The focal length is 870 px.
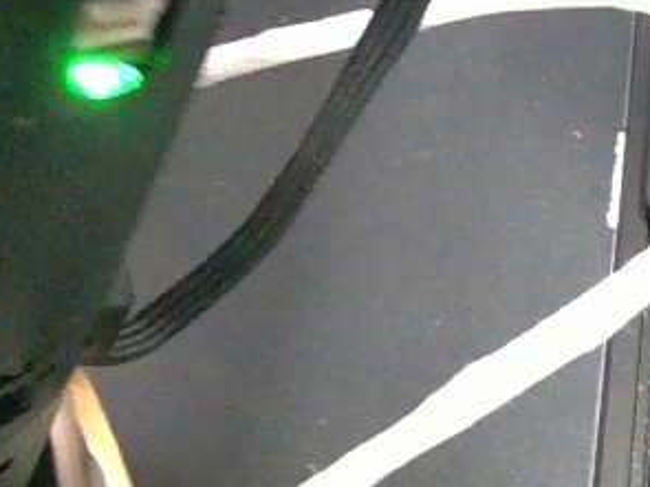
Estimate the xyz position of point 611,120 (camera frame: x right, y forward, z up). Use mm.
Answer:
(116, 353, 50)

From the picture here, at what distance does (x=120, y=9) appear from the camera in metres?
0.054

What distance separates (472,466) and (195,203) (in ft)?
0.591

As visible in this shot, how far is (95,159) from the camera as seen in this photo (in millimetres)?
63

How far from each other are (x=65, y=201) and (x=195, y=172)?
0.349 m

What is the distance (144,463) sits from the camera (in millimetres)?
337

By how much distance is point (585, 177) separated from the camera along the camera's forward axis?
34.3 centimetres

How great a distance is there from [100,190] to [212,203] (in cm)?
33.2

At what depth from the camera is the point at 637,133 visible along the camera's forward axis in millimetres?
345

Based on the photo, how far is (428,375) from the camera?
12.66 inches

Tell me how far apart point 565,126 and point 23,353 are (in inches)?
12.28

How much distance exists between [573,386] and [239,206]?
17.0 cm

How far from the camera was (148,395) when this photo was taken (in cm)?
35.3

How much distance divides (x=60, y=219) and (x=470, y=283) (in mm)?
280

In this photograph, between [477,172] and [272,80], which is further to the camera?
[272,80]

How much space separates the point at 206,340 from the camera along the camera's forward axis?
1.176 ft

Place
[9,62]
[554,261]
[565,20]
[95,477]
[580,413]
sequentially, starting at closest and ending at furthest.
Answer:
[9,62], [95,477], [580,413], [554,261], [565,20]

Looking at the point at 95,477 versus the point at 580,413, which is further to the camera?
the point at 580,413

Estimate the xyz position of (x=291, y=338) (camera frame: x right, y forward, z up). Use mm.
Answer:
(-13, 347, -38)

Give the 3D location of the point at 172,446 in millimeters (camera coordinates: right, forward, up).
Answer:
(-61, 338, -81)

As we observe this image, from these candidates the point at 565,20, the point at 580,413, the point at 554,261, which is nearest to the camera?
the point at 580,413

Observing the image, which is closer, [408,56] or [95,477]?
[95,477]

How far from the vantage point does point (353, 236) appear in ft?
1.187
